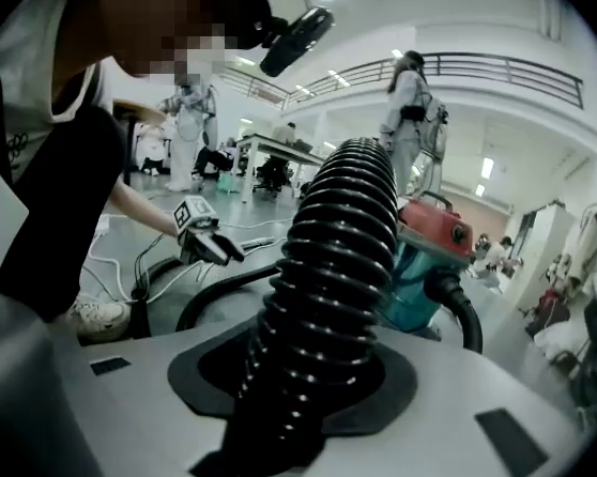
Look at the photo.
point <439, 232> distance from viewpoint (centimeters):
33.8
point <235, 171> vs point <408, 278> depth delta (centimeters):
122.8
distance the vacuum cleaner at <431, 257> to point <434, 254> (centimeters):
2.0
the vacuum cleaner at <431, 257> z-depth (centimeters):
35.2
